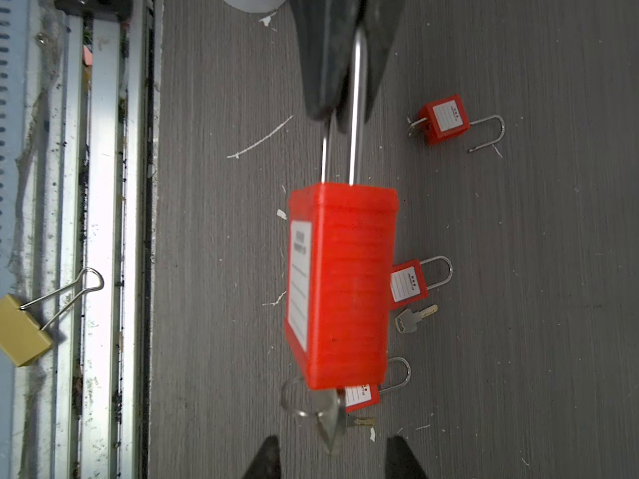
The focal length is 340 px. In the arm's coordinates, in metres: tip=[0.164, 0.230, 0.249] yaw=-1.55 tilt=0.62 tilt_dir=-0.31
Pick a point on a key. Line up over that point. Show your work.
Key: at (406, 323)
Going straight down, the gripper lands at: (276, 346)
Offset right in the picture ≈ 0.137 m
Offset up in the picture ≈ 0.019 m
Picture right, in the arm's axes = (cos(yaw), sin(yaw)) = (cos(-1.55), sin(-1.55)) = (0.021, -1.000)
Picture up, in the arm's axes = (-sin(yaw), cos(yaw)) = (1.000, 0.021)
Move = offset right × picture right + offset up × picture up = 0.137 × (0.021, -1.000) + 0.019 × (1.000, 0.021) = (0.022, -0.137) m
Target = tip + move = (0.164, 0.230) + (0.022, -0.137) = (0.186, 0.093) m
Distance to move = √(0.022² + (-0.137)²) = 0.139 m
Lined up before moving (within 0.02 m)? 0.139 ≥ 0.02, so no
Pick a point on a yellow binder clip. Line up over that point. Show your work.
Yellow binder clip: at (4, 318)
Going straight down, the gripper lands at: (276, 346)
Offset right in the picture ≈ -0.210 m
Offset up in the picture ≈ 0.028 m
Picture right, in the arm's axes = (cos(yaw), sin(yaw)) = (cos(-1.55), sin(-1.55)) = (0.021, -1.000)
Picture up, in the arm's axes = (-sin(yaw), cos(yaw)) = (1.000, 0.021)
Move = offset right × picture right + offset up × picture up = -0.210 × (0.021, -1.000) + 0.028 × (1.000, 0.021) = (0.024, 0.211) m
Target = tip + move = (0.164, 0.230) + (0.024, 0.211) = (0.188, 0.441) m
Distance to move = √(0.024² + 0.211²) = 0.212 m
Lined up before moving (within 0.02 m)? 0.212 ≥ 0.02, so no
